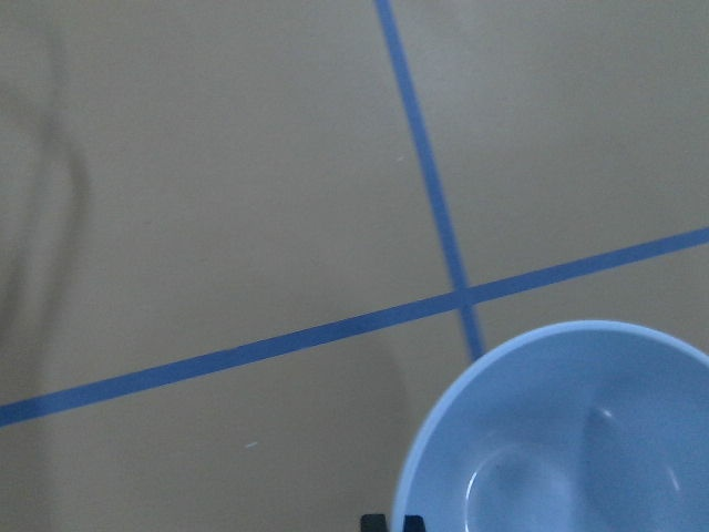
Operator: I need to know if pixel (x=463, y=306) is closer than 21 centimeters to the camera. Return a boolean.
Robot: False
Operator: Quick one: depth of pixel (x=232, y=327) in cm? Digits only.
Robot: 29.8
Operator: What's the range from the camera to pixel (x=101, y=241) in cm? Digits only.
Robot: 29.6
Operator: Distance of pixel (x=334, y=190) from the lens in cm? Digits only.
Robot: 32.8
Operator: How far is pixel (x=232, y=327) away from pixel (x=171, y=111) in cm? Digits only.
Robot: 13.5
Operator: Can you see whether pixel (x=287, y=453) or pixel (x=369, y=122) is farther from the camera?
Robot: pixel (x=369, y=122)
